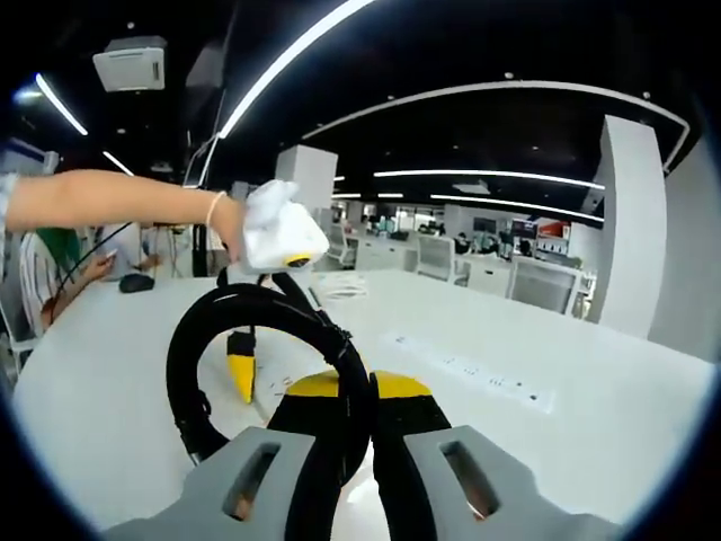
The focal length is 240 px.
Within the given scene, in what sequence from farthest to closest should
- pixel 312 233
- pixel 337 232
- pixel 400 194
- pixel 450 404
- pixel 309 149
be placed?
pixel 400 194 > pixel 309 149 > pixel 337 232 > pixel 450 404 > pixel 312 233

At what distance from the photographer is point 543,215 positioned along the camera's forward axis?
4106 mm

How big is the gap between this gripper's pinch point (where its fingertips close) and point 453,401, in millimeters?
170

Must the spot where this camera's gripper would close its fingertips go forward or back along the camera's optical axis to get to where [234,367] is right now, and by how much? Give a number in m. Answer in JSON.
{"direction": "forward", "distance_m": 0.054}

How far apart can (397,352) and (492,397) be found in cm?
15.9

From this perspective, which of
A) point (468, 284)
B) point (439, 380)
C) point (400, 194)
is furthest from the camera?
point (400, 194)

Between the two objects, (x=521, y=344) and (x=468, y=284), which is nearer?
(x=521, y=344)

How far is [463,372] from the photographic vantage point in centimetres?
29.1

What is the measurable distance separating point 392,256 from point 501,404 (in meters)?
2.525

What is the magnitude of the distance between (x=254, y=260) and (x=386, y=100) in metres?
3.306

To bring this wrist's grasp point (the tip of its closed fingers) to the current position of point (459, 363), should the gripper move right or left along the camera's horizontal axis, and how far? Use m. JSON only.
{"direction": "right", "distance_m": 0.137}

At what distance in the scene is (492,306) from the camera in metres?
0.629

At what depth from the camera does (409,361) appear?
0.317 meters

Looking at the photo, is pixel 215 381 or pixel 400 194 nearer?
pixel 215 381

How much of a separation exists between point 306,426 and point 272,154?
19.410 feet

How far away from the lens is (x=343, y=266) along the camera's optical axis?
3.392 meters

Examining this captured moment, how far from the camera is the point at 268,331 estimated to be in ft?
1.141

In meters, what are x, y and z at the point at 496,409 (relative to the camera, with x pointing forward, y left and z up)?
(0.207, -0.158, -0.163)

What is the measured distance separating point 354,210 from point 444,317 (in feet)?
15.955

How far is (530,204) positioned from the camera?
4.246 m

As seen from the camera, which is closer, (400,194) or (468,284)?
(468,284)

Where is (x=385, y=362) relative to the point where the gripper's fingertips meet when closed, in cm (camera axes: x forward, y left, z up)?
(18.3, -2.5, -7.3)

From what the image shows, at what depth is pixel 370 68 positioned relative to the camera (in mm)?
1955

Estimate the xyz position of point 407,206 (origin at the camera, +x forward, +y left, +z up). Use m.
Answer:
(5.173, -1.068, 1.408)

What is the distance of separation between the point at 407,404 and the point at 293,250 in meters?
0.148

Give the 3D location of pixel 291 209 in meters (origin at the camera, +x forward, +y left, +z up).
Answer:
(0.191, 0.058, 0.051)

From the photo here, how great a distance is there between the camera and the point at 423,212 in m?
5.144
